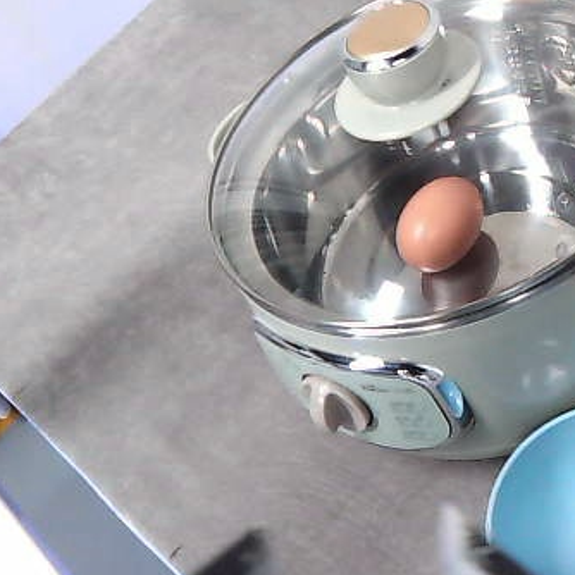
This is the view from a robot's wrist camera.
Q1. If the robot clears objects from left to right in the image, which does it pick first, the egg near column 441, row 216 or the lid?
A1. the egg

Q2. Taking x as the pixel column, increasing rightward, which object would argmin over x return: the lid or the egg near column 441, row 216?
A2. the egg

